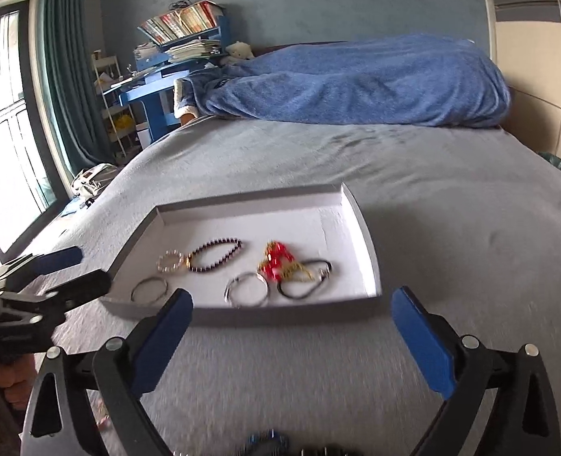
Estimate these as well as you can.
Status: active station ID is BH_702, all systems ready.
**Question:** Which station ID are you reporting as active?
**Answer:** BH_702

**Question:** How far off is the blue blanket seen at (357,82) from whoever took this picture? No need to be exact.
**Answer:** I'd say 77 centimeters.

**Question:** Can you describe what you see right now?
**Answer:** I see a shallow white and grey tray holding several bracelets on a grey-covered bed, with a rumpled blue blanket, a cluttered desk and a curtained window behind it, and black and blue grippers in the foreground.

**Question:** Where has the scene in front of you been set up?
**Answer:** On a bed in a bedroom.

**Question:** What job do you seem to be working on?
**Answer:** Apparently sorting bracelets into a tray.

